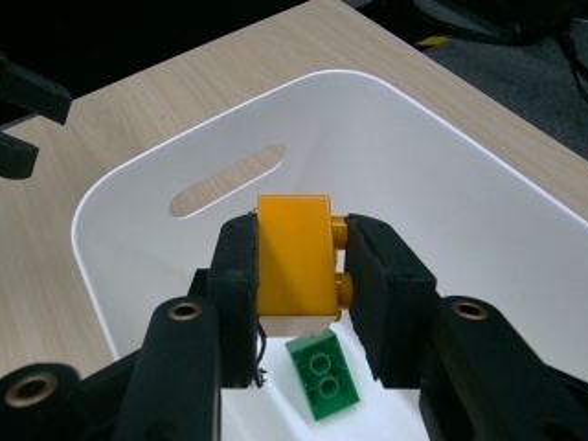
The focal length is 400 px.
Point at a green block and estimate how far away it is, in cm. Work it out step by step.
Pixel: (315, 351)
Opposite edges: (300, 382), (346, 364)
Apparent span = √((346 − 300)² + (382 − 364)²) = 49 px
Physical span ≈ 3.1 cm
Distance = focal length × physical span / apparent span = 400 × 3.1 / 49 = 25.3 cm
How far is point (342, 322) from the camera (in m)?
0.290
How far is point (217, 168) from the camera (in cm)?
23.3
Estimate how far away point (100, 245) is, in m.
0.193
